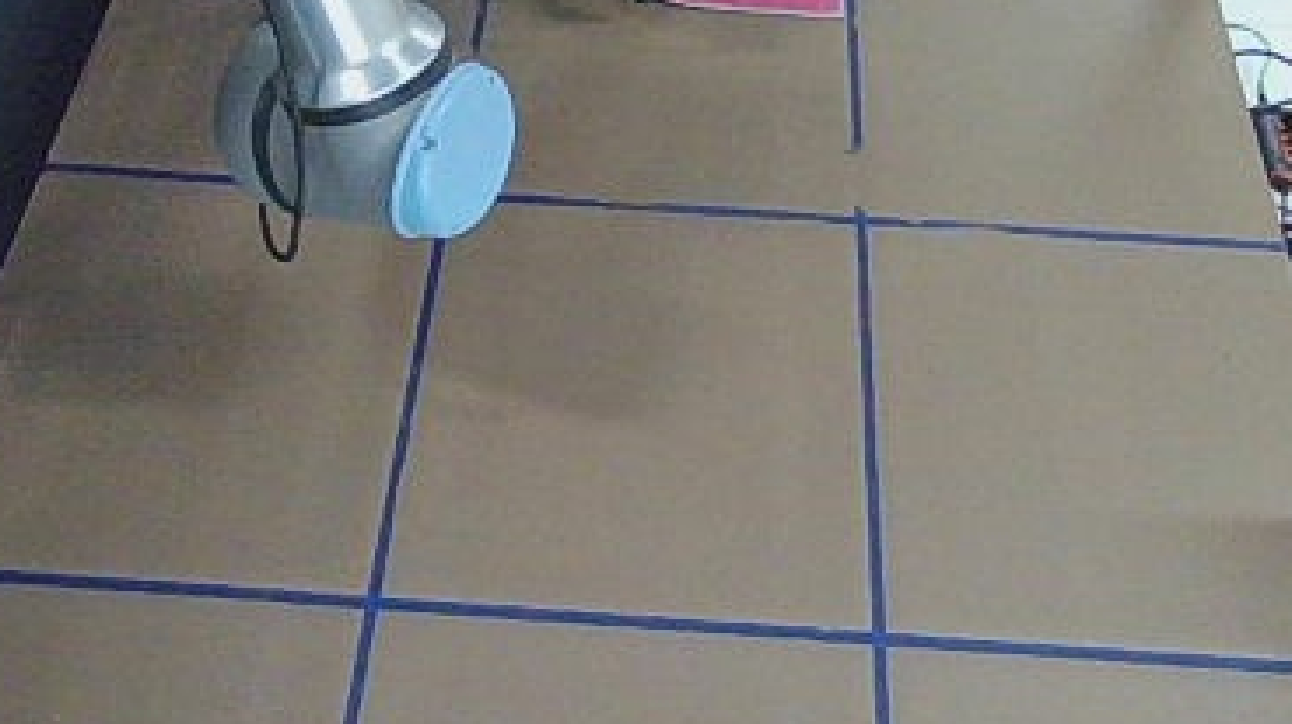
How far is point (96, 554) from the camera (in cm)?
104.4
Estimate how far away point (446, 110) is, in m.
0.807
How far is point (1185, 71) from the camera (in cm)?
134.6
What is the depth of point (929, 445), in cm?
109.6
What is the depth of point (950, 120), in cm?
130.8
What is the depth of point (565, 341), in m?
1.157
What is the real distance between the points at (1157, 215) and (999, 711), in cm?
51.8
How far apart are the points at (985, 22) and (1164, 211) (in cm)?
28.8
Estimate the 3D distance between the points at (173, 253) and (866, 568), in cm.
69.4
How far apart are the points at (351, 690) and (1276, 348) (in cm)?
85.0
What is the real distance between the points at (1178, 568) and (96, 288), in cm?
97.2
